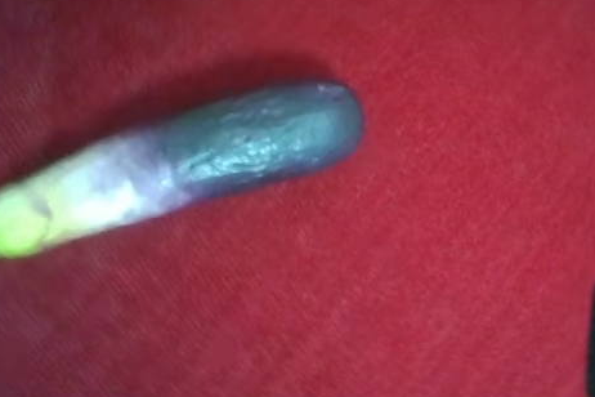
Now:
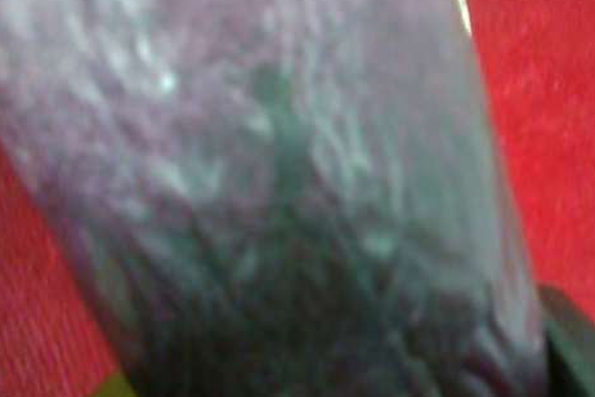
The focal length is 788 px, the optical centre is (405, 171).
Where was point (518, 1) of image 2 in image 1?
out of view
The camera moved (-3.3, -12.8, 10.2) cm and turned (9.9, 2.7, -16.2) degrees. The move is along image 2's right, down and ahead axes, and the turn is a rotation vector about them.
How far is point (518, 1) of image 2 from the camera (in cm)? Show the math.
Same point in image 1: out of view, so can't triangulate
Estimated depth ≈ 28.6 cm
